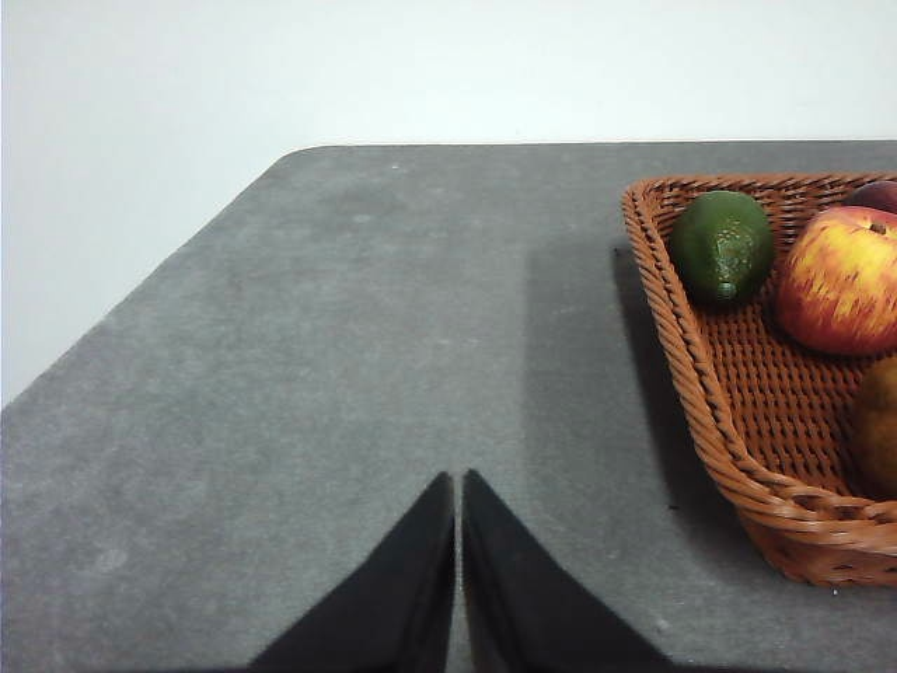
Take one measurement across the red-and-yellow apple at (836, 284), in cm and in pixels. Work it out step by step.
Actual span ≈ 7.2 cm
Opposite edges: (836, 208), (836, 354)
Span in the image = 354 − 208 = 146 px
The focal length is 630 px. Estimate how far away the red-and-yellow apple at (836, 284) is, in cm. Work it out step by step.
Depth = focal length × actual span ÷ span in the image = 630 × 7.2 ÷ 146 = 31.1 cm
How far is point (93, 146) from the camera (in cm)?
73.7
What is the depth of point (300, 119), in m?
0.70
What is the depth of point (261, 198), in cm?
60.7
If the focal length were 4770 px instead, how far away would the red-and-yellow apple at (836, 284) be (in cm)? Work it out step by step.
Depth = focal length × actual span ÷ span in the image = 4770 × 7.2 ÷ 146 = 235.2 cm
